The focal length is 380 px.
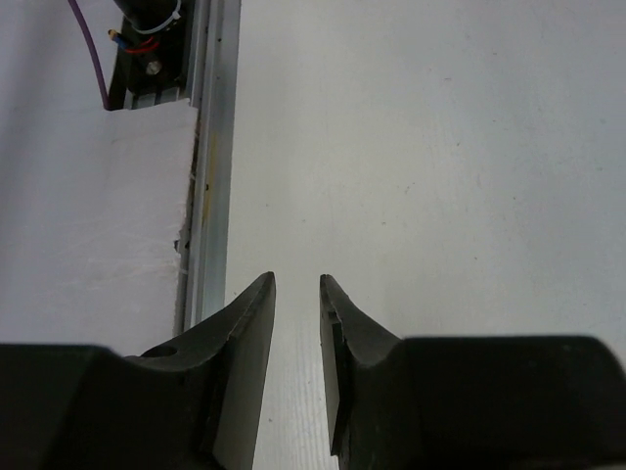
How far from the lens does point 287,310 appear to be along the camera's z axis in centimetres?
29.6

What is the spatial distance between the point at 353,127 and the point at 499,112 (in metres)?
0.12

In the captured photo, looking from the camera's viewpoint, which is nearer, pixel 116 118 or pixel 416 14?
pixel 416 14

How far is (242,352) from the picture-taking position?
83mm

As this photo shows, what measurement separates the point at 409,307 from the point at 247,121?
0.23m

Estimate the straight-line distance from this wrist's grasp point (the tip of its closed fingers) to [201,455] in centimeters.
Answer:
8.8

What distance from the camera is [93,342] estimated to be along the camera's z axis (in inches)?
13.00

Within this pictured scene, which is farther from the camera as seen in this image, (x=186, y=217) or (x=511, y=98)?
(x=186, y=217)

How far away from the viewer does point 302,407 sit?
0.877ft

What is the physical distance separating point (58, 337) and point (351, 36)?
39.5 centimetres

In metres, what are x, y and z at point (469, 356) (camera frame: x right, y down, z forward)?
(0.014, 0.011, 0.035)

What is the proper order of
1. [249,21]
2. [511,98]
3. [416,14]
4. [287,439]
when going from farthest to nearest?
1. [249,21]
2. [416,14]
3. [511,98]
4. [287,439]

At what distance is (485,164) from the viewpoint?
295mm

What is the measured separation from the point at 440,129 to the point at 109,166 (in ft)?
1.09

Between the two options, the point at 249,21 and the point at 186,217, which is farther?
the point at 249,21

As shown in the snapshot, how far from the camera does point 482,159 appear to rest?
297 mm

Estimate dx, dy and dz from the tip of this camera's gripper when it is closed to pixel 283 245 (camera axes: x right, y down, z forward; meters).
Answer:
(-0.018, -0.013, 0.167)

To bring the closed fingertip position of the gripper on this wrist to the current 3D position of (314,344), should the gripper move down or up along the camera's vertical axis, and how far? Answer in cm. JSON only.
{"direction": "down", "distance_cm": 5.9}

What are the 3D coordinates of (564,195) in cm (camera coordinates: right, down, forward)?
(18.0, -3.3, 27.2)

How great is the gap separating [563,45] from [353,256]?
24.8cm

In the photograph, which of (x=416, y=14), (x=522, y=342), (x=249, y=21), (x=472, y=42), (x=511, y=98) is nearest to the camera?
(x=522, y=342)

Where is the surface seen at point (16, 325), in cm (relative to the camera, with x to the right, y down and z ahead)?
(-28.2, 8.0, 35.9)

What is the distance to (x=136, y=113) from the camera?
16.48 inches

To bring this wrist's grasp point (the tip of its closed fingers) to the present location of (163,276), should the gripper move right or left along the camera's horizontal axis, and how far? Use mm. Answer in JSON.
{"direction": "left", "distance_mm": 124}

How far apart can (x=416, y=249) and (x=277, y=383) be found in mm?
142

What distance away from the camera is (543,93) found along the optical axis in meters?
0.30

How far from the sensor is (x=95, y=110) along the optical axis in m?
0.44
